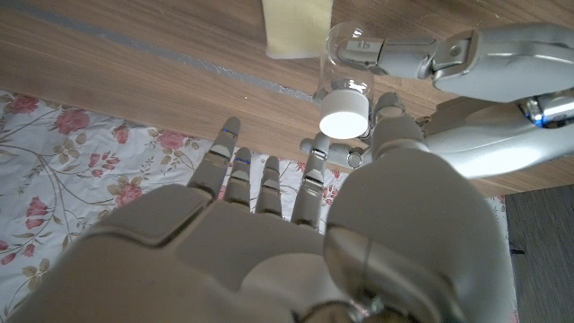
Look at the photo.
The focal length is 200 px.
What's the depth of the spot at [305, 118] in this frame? I'd estimate 40 centimetres.
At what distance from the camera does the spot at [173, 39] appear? Close to 27 centimetres.
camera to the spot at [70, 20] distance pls I'd estimate 26 centimetres.
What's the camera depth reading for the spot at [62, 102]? Looks like 44 centimetres.
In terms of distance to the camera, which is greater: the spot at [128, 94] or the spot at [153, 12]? The spot at [128, 94] is more distant.
